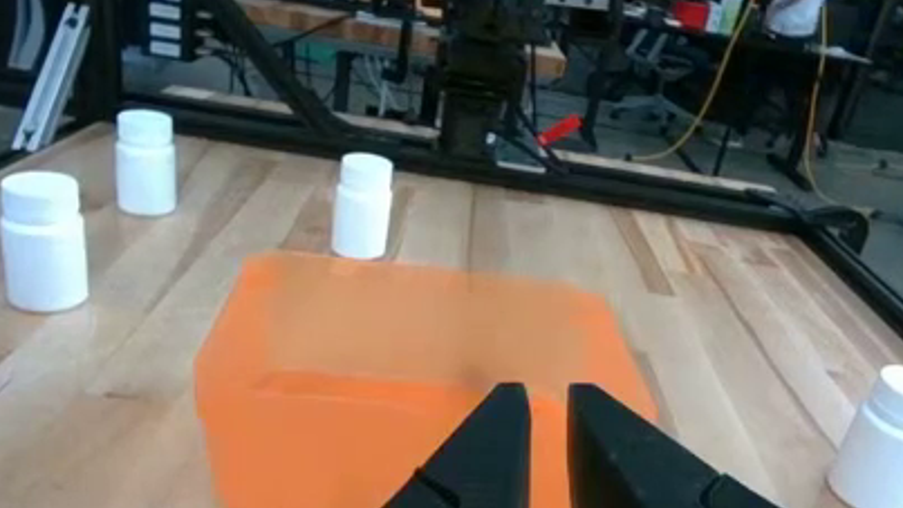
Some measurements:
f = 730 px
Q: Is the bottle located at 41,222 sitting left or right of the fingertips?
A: left
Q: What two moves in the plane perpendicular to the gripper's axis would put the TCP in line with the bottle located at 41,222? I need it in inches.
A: left: 9.8, then down: 1.6
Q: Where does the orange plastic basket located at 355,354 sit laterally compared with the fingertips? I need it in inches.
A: left: 3.4
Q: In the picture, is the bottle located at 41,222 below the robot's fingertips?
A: no
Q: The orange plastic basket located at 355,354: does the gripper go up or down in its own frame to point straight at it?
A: down
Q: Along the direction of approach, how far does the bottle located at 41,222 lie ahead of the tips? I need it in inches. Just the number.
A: 10.8
